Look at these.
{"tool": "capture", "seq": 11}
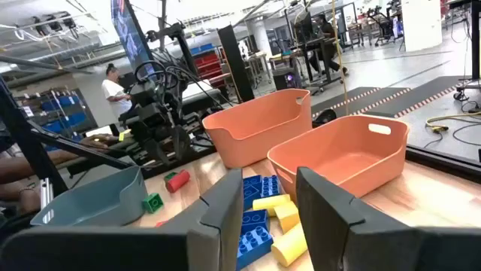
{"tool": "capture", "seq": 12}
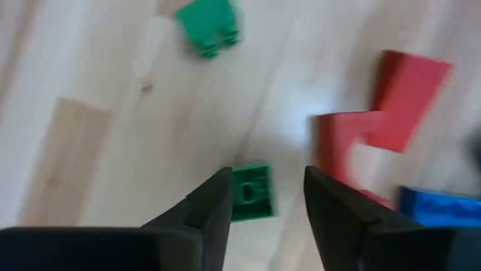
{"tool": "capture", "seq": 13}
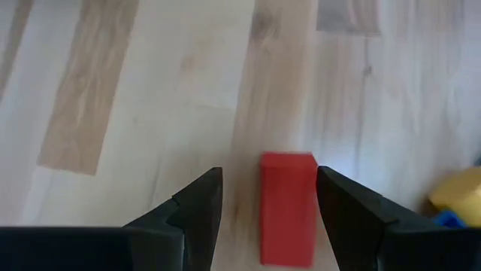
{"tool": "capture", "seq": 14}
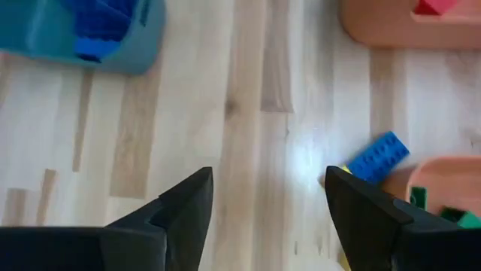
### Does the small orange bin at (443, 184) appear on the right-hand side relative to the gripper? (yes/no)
yes

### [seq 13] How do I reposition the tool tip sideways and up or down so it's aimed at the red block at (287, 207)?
0.012 metres to the right, then 0.021 metres down

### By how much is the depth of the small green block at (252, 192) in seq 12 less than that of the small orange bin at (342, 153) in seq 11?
0.341 metres

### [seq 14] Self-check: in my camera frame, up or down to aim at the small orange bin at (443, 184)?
down

